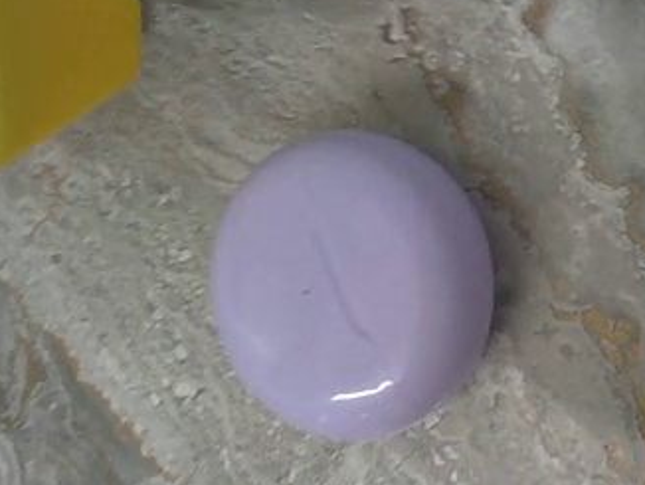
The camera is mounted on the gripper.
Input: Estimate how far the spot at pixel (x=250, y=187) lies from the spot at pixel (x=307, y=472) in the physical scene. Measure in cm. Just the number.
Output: 5.6
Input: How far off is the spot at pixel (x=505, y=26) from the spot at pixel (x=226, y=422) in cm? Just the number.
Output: 9.2
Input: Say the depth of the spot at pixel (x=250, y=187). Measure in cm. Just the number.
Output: 13.0
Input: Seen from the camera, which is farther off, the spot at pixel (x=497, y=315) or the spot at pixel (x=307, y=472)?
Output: spot at pixel (x=307, y=472)
